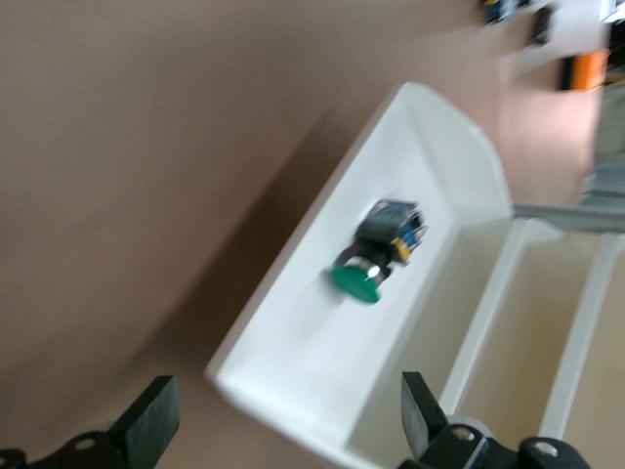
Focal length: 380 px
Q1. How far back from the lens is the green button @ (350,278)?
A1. 0.270 m, roughly.

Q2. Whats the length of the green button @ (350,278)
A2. 0.039 m or so.

